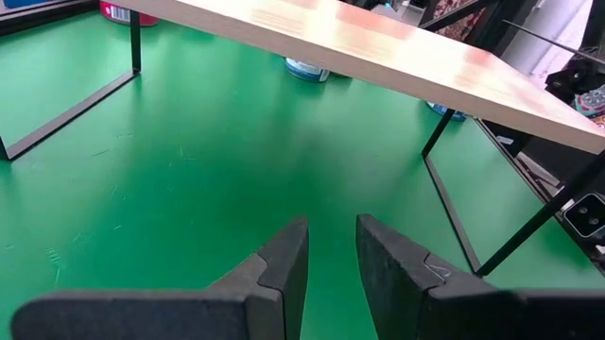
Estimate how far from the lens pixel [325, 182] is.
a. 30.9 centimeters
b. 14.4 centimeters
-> a.
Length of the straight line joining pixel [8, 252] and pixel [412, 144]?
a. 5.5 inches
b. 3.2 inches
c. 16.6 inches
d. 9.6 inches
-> c.
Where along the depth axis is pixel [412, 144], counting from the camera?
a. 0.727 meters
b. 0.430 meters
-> b.
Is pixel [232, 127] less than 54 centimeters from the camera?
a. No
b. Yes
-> b.
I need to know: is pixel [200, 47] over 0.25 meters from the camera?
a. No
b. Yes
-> b.
